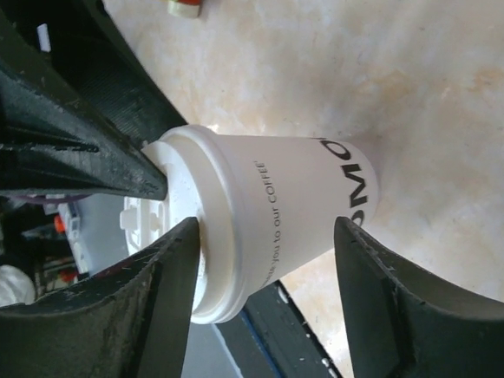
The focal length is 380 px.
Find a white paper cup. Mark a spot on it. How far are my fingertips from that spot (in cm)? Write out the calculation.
Where the fingertips would meet: pixel (268, 224), depth ≈ 14.9 cm
White paper cup: pixel (266, 187), depth ≈ 15.5 cm
Ahead = object depth − fingertip depth = 15.5 − 14.9 = 0.6 cm
Right of the fingertips ≈ -0.1 cm
Down from the fingertips ≈ -1.4 cm
Distance = √(ahead² + right² + down²) = √(0.6² + (-0.1)² + (-1.4)²) = 1.5 cm
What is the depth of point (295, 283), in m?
0.291
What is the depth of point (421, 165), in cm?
19.9
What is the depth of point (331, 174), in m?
0.189
